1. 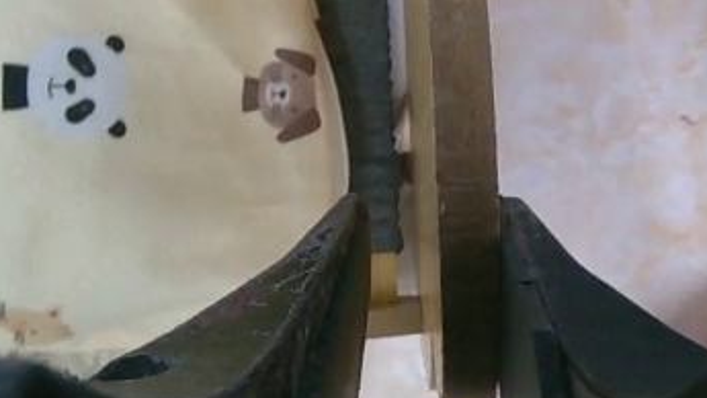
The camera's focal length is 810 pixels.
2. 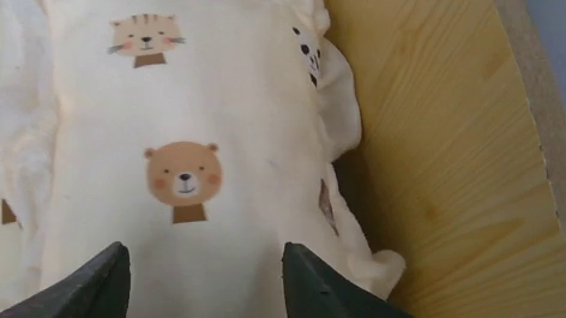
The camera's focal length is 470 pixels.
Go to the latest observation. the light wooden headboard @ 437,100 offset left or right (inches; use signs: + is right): +3.3
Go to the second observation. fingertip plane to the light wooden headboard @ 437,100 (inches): 2.2
